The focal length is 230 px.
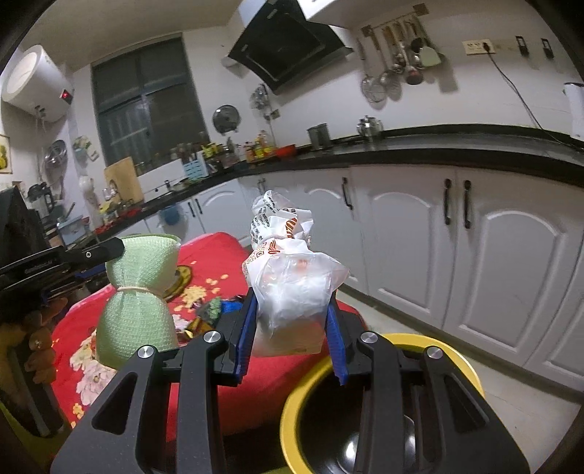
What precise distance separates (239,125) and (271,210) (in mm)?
2353

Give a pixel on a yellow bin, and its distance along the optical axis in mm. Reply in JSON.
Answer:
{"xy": [292, 412], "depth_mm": 237}

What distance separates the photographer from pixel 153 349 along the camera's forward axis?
65 mm

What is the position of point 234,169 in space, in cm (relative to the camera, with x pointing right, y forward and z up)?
(-52.7, 198.2, 65.6)

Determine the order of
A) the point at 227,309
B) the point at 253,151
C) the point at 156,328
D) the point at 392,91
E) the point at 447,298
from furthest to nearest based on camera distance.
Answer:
1. the point at 253,151
2. the point at 392,91
3. the point at 447,298
4. the point at 227,309
5. the point at 156,328

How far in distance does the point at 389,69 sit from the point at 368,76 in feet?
0.467

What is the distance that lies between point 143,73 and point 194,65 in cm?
61.2

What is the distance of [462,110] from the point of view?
2.153 ft

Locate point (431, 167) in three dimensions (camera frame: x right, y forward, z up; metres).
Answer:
(0.369, 0.480, 0.187)

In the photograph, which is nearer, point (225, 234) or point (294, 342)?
point (294, 342)

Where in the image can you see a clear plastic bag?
[292,288]

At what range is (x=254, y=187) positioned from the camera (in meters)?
1.561

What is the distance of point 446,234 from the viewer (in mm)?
518

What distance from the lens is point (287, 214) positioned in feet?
0.622

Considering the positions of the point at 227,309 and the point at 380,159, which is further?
the point at 380,159

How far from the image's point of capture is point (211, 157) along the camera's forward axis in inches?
80.34

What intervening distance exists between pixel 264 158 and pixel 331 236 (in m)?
0.731

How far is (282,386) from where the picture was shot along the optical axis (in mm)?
254

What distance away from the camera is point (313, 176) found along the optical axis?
0.942 m
